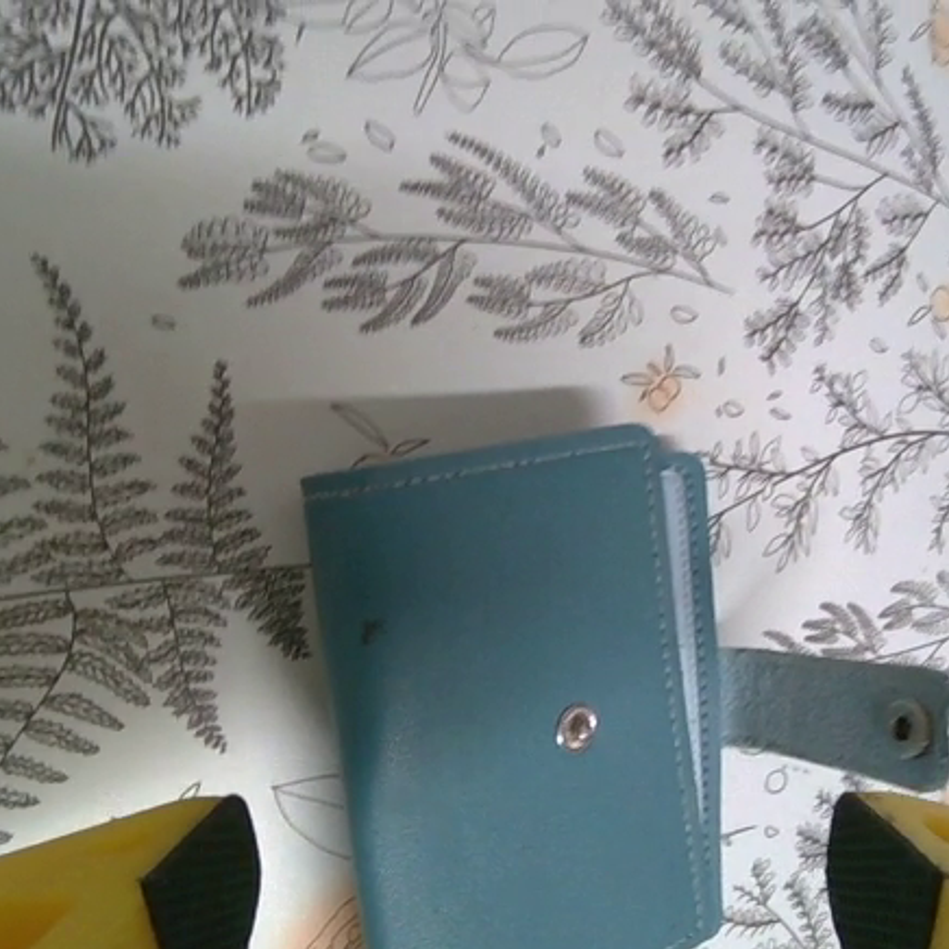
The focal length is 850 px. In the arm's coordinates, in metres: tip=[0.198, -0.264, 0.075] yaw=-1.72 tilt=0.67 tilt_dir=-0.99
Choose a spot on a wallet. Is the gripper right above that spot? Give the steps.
Wallet: at (497, 719)
Where the gripper would land: (397, 743)
Gap right in the image ≈ 0.018 m
Gap up in the image ≈ 0.001 m
Image right, in the arm's axes = (cos(yaw), sin(yaw)) = (cos(-1.72), sin(-1.72)) = (-0.149, -0.989)
Image up, in the arm's axes = (-sin(yaw), cos(yaw)) = (0.989, -0.149)
Move = gap right * image right + gap up * image up = 0.018 * (-0.149, -0.989) + 0.001 * (0.989, -0.149) = (-0.002, -0.018) m
Goal = tip + move = (0.198, -0.264) + (-0.002, -0.018) = (0.196, -0.282) m
Distance to move = sqrt((-0.002)^2 + (-0.018)^2) = 0.018 m
Lined up (within 0.02 m)? 0.018 < 0.02, so yes
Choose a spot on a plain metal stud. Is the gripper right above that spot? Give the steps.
Plain metal stud: at (577, 728)
Where the gripper would land: (397, 743)
Gap right in the image ≈ 0.035 m
Gap up in the image ≈ -0.003 m
Image right, in the arm's axes = (cos(yaw), sin(yaw)) = (cos(-1.72), sin(-1.72)) = (-0.149, -0.989)
Image up, in the arm's axes = (-sin(yaw), cos(yaw)) = (0.989, -0.149)
Move = gap right * image right + gap up * image up = 0.035 * (-0.149, -0.989) + (-0.003) * (0.989, -0.149) = (-0.008, -0.034) m
Goal = tip + move = (0.198, -0.264) + (-0.008, -0.034) = (0.190, -0.298) m
Distance to move = sqrt((-0.008)^2 + (-0.034)^2) = 0.035 m
Lined up (within 0.02 m)? 0.035 >= 0.02, so no
